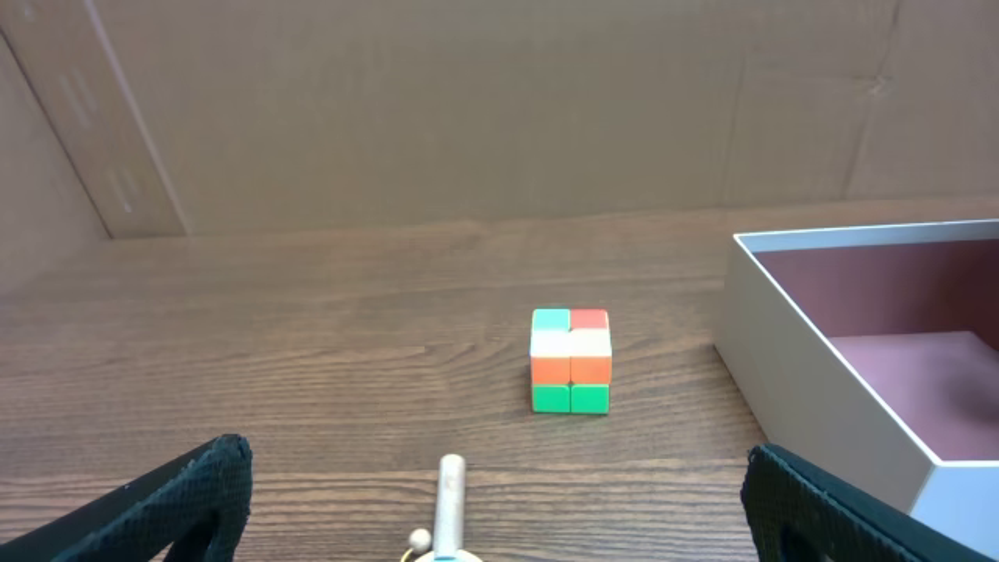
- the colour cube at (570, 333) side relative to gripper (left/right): right
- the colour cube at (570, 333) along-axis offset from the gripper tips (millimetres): 204
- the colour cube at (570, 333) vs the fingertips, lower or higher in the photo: higher
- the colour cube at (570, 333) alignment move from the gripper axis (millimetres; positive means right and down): [43, 98]
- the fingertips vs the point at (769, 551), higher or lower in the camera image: higher
